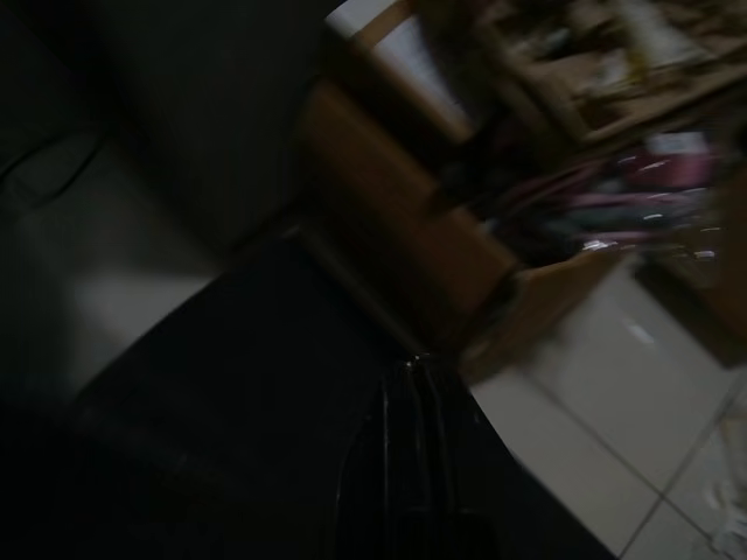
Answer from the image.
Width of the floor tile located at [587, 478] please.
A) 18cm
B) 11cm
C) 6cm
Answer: B
